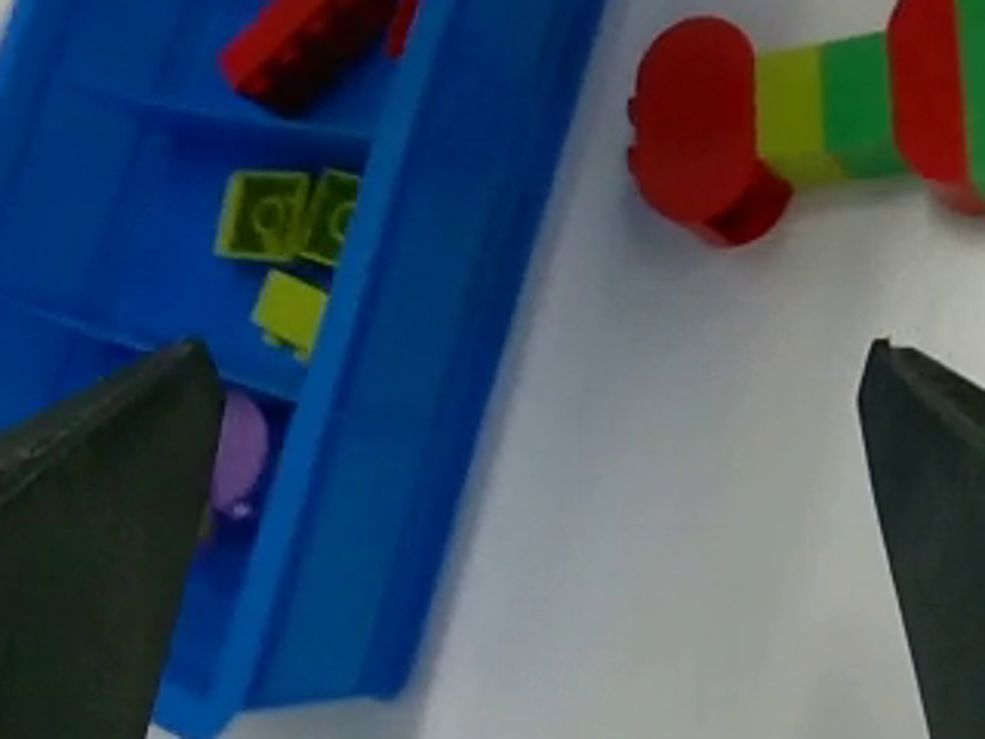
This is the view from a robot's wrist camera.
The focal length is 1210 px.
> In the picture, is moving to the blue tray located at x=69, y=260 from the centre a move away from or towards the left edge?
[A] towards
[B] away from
[A] towards
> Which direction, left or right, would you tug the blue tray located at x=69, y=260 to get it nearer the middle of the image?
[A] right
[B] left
[A] right
